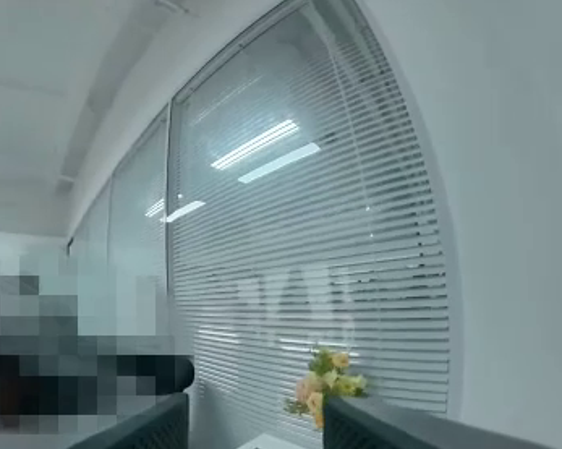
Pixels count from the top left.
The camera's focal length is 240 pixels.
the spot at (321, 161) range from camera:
0.723 metres
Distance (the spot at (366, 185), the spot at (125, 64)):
2.892 metres
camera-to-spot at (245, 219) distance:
0.865 metres
